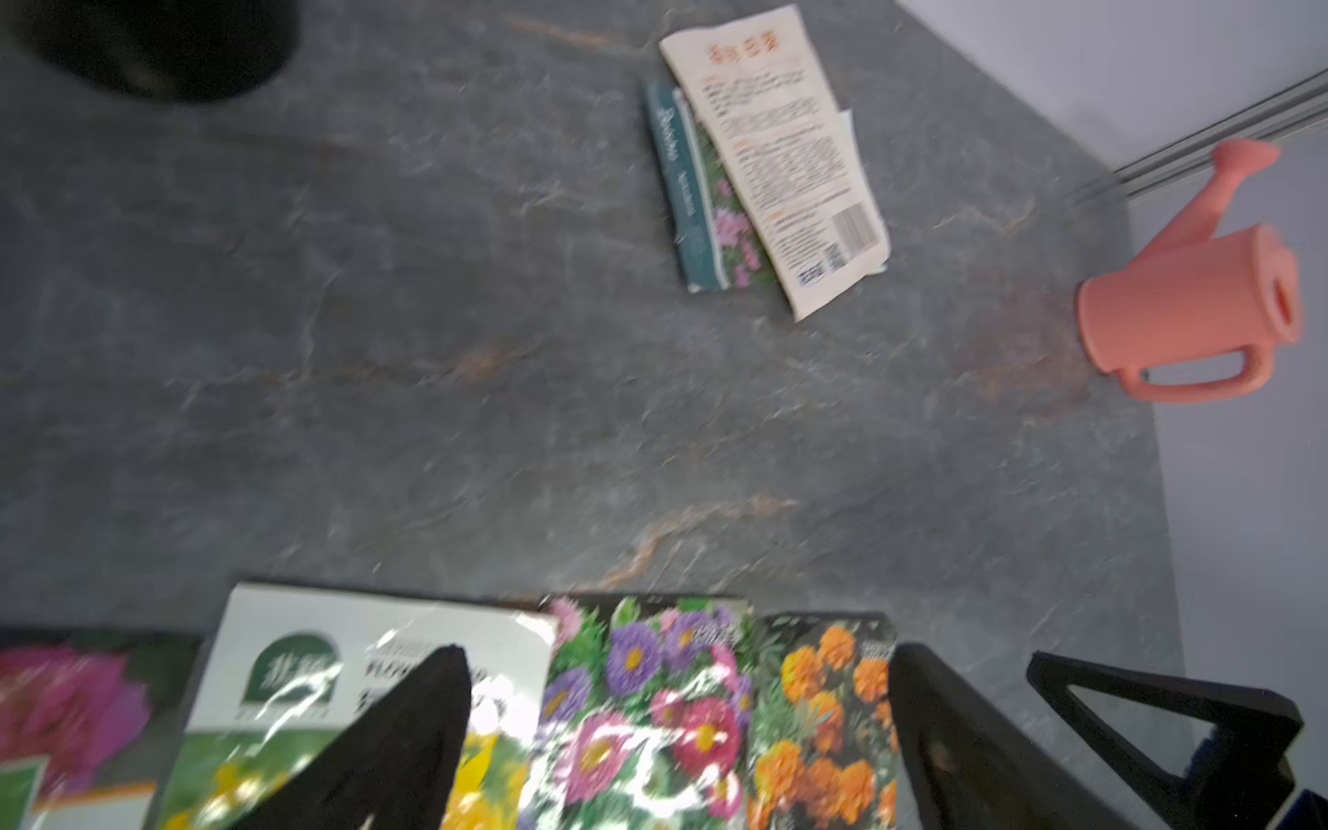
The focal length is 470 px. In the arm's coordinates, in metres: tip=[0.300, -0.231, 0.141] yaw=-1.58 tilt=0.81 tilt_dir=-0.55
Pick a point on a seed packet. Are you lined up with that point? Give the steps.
Seed packet: pixel (647, 693)
Going straight down, the gripper lands at: (533, 585)
Error right in the image ≈ 0.055 m
Error up in the image ≈ -0.049 m
Image right, in the arm's axes = (cos(yaw), sin(yaw)) = (cos(-1.58), sin(-1.58)) = (-0.009, -1.000)
Image up, in the arm's axes = (-sin(yaw), cos(yaw)) = (1.000, -0.009)
Move = error right × image right + error up × image up = 0.055 × (-0.009, -1.000) + (-0.049) × (1.000, -0.009) = (-0.049, -0.055) m
Target = tip + move = (0.300, -0.231) + (-0.049, -0.055) = (0.251, -0.286) m
Distance to move = √((-0.049)² + (-0.055)²) = 0.074 m
Lined up (within 0.02 m)? 0.074 ≥ 0.02, so no
